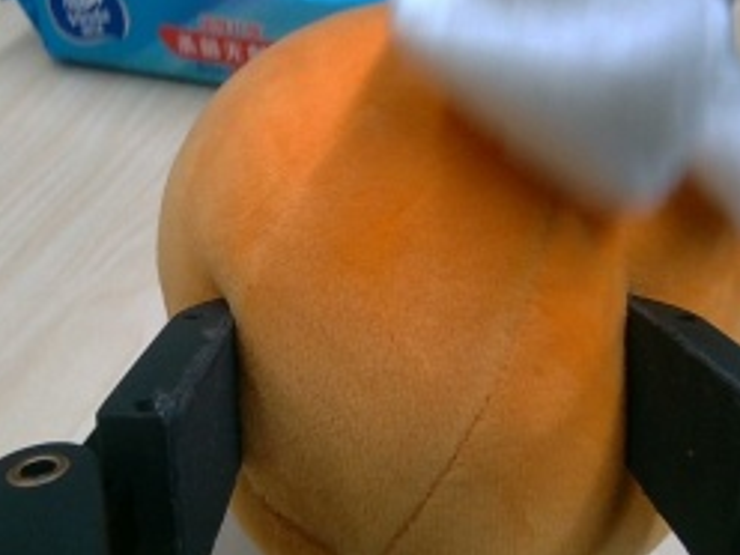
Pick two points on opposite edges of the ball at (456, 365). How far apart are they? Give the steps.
True size: about 7.5 cm
Edges: (165, 199), (621, 460)
Size in the image = sqrt((621 - 165)^2 + (460 - 199)^2) = 525 px
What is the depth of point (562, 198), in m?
0.078
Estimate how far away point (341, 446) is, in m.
0.080
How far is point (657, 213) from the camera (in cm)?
8.8
